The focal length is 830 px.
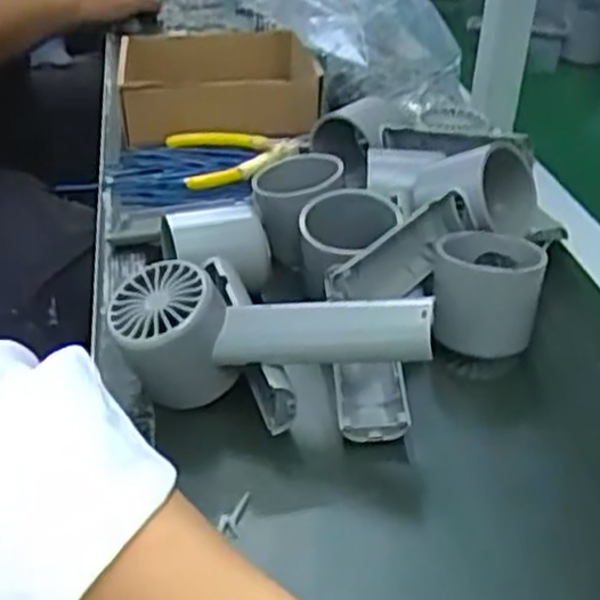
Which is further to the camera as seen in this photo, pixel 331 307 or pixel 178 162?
pixel 178 162

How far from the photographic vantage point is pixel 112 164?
24.98 inches

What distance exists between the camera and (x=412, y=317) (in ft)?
1.204

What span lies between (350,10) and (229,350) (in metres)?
0.412

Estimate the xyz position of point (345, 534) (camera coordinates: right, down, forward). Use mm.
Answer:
(20, 102, 355)

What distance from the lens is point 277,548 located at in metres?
0.348

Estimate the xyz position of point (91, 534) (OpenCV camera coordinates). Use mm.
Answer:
(-72, 81, 283)

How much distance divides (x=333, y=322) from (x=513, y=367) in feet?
0.365

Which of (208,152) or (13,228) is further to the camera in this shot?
(13,228)

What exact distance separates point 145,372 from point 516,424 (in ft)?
0.610

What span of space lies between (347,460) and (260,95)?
37.7 centimetres

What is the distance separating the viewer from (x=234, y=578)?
10.99 inches

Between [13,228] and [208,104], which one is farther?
[13,228]

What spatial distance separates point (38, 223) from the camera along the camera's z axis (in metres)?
0.894

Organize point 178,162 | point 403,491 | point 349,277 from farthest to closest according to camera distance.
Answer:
point 178,162, point 349,277, point 403,491

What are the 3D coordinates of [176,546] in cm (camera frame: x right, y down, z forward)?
(-4.3, 8.6, 28.7)

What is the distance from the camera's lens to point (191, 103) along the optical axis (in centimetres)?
66.7

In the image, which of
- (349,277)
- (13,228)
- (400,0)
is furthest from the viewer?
(13,228)

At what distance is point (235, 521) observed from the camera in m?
0.354

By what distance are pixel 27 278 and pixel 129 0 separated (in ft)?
1.025

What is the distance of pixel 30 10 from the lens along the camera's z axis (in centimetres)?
84.3

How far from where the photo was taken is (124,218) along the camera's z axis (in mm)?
559

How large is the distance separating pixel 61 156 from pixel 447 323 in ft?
2.769
